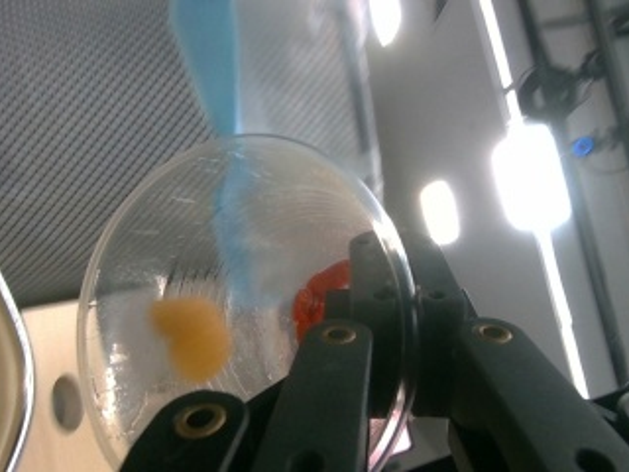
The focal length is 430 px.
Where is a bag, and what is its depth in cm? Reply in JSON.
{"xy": [207, 59], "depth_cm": 16.1}
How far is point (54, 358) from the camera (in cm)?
36.5
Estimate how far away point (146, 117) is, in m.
0.187
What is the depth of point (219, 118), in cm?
16.7
